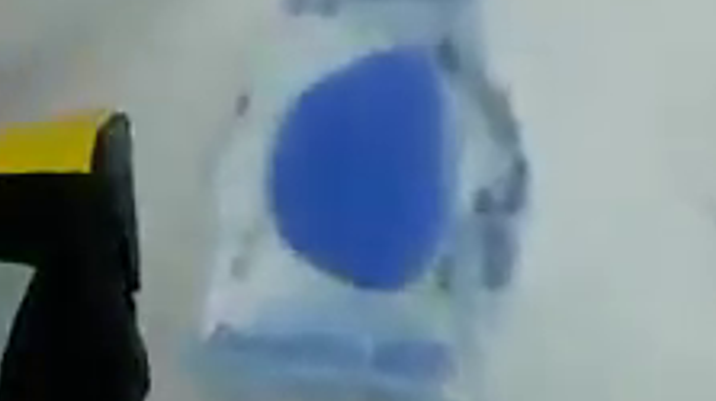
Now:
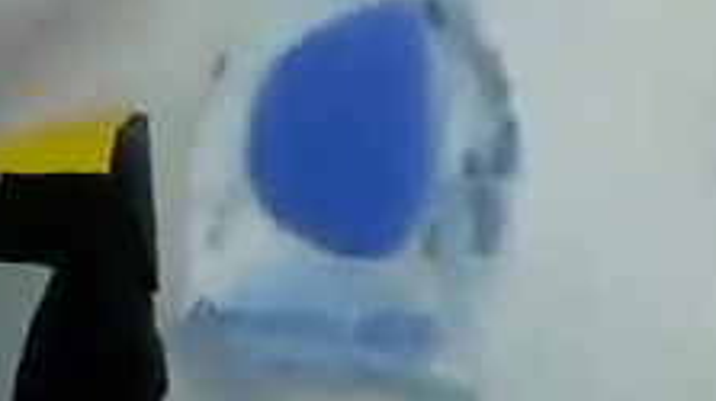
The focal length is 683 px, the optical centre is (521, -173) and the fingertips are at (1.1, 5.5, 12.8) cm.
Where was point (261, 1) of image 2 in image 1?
[278, 42]
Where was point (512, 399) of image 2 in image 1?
out of view
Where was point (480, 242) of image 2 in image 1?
[490, 276]
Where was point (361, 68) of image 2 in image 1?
[377, 110]
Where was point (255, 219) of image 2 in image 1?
[275, 251]
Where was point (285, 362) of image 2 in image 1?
[301, 385]
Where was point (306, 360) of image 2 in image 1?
[321, 384]
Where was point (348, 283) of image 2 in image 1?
[364, 313]
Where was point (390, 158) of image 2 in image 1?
[405, 196]
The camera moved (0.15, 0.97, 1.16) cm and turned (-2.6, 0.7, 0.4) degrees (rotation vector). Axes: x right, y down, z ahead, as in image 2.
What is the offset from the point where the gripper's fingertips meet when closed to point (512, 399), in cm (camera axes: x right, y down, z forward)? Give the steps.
Match in image 1: out of view, so can't triangulate
Depth by eye ≈ 15.0 cm
Right of the camera ≈ -0.3 cm
Down from the camera ≈ 17.1 cm
Offset = (right, down, depth) - fingertips = (-0.3, 17.1, 15.0) - (1.1, 5.5, 12.8) = (-1.4, 11.6, 2.2) cm
Between the fingers? no
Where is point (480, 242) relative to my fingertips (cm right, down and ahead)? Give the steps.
Match in image 1: (490, 276)
Lens distortion: too large to triangulate
Depth by eye ≈ 19.1 cm
Right of the camera ≈ -1.3 cm
Down from the camera ≈ 13.5 cm
Offset = (right, down, depth) - fingertips = (-1.3, 13.5, 19.1) - (1.1, 5.5, 12.8) = (-2.4, 8.0, 6.3) cm
Between the fingers? no
